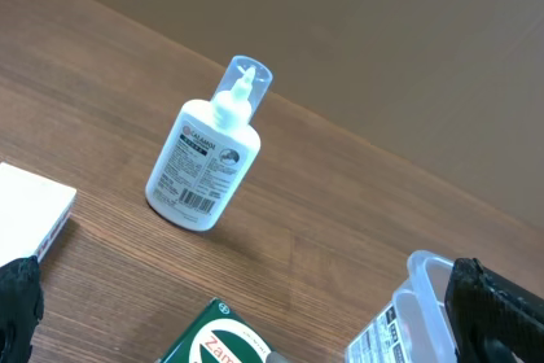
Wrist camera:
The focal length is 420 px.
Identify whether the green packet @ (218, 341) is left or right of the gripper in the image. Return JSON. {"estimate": "left"}
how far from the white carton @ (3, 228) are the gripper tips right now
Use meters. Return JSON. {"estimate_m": 0.195}
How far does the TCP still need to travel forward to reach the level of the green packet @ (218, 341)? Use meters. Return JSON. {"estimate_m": 0.090}
